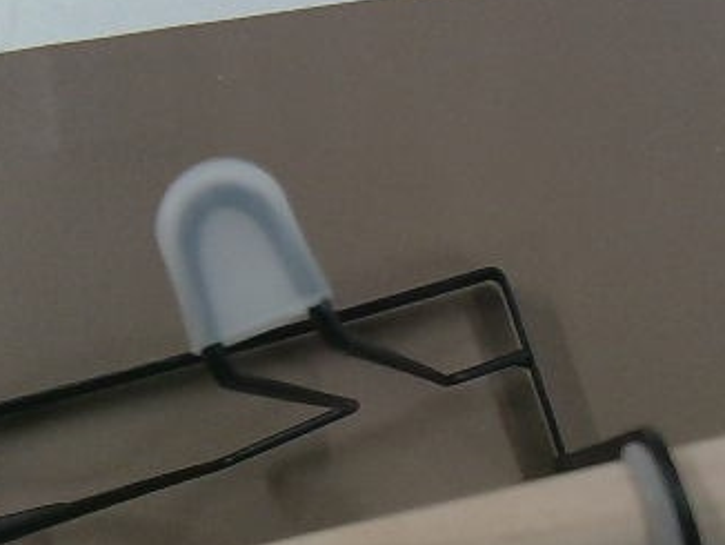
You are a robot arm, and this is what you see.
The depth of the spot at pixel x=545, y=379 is 30 cm.
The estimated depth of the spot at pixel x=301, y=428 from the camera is 30 cm.
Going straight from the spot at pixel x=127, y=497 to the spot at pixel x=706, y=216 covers 19 cm.
